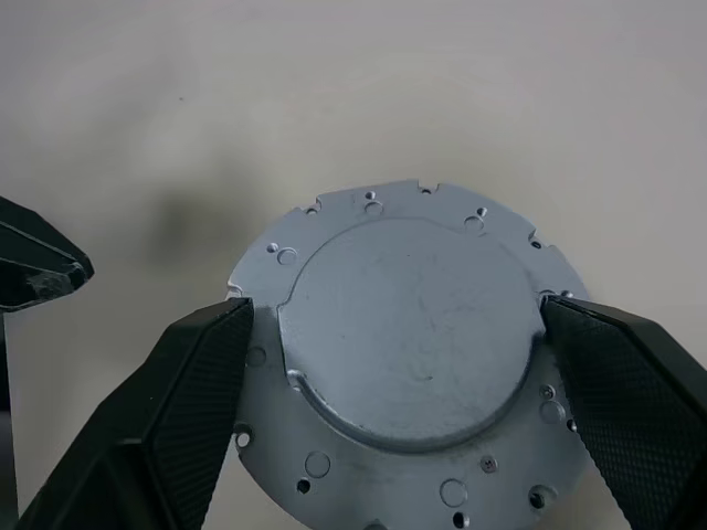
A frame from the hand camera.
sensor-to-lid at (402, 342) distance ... 91 millimetres
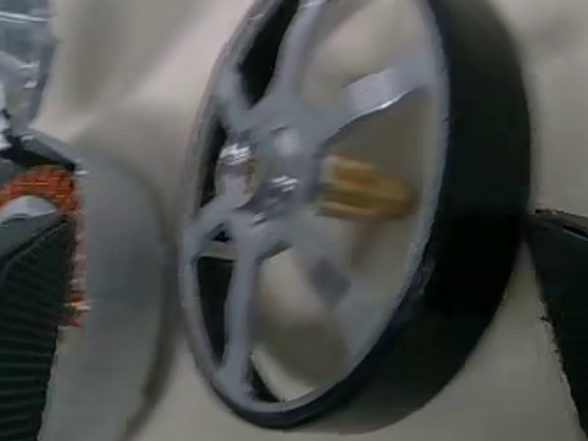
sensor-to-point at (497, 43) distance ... 99 millimetres
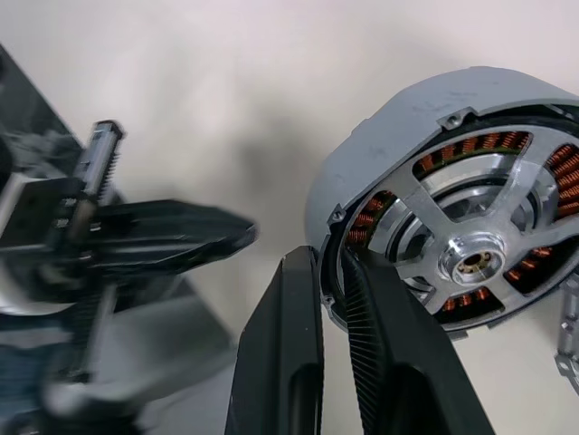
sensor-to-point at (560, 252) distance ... 105 millimetres
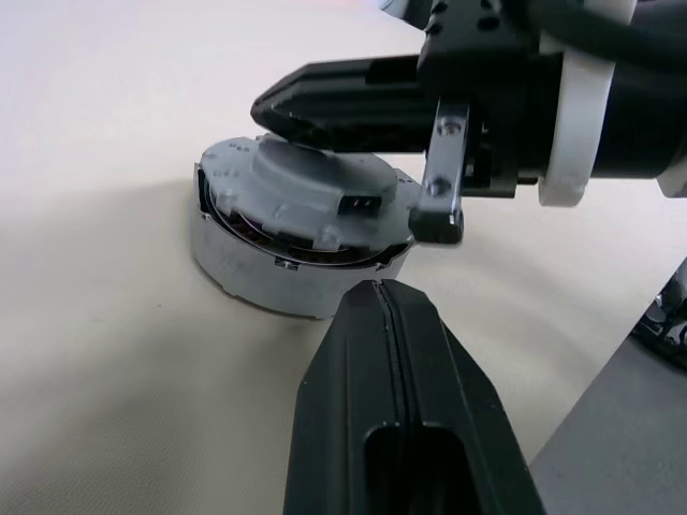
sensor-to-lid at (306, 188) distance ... 147 millimetres
